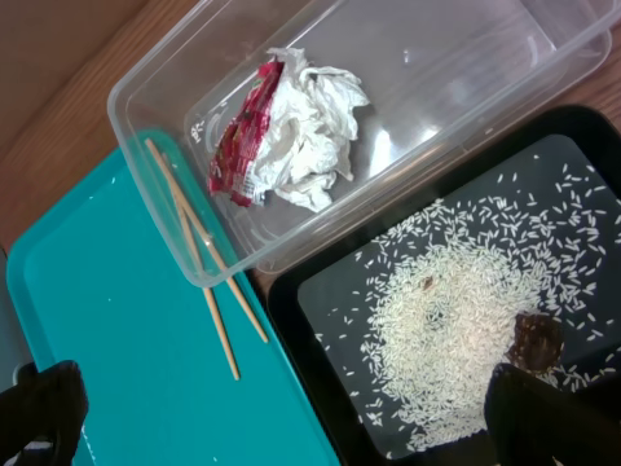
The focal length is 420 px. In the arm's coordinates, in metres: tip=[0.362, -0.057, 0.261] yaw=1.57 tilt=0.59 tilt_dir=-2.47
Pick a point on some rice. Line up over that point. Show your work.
Rice: at (441, 322)
Spot straight below the gripper: (410, 281)
Offset right in the picture ≈ 0.023 m
Offset up in the picture ≈ -0.032 m
Picture right, in the arm's axes = (cos(yaw), sin(yaw)) = (cos(1.57), sin(1.57)) = (0.001, 1.000)
Picture up, in the arm's axes = (-sin(yaw), cos(yaw)) = (-1.000, 0.001)
Move = offset right × picture right + offset up × picture up = 0.023 × (0.001, 1.000) + (-0.032) × (-1.000, 0.001) = (0.032, 0.023) m
Target = tip + move = (0.362, -0.057) + (0.032, 0.023) = (0.394, -0.034) m
Length of the move = √(0.032² + 0.023²) = 0.039 m
Lined up before moving (within 0.02 m)? 0.039 ≥ 0.02, so no
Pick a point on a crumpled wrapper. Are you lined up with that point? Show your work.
Crumpled wrapper: at (287, 123)
Spot straight below the gripper: (410, 281)
Offset right in the picture ≈ -0.090 m
Offset up in the picture ≈ 0.126 m
Picture right, in the arm's axes = (cos(yaw), sin(yaw)) = (cos(1.57), sin(1.57)) = (0.001, 1.000)
Picture up, in the arm's axes = (-sin(yaw), cos(yaw)) = (-1.000, 0.001)
Move = offset right × picture right + offset up × picture up = -0.090 × (0.001, 1.000) + 0.126 × (-1.000, 0.001) = (-0.126, -0.090) m
Target = tip + move = (0.362, -0.057) + (-0.126, -0.090) = (0.236, -0.147) m
Length of the move = √((-0.126)² + (-0.090)²) = 0.155 m
Lined up (within 0.02 m)? 0.155 ≥ 0.02, so no
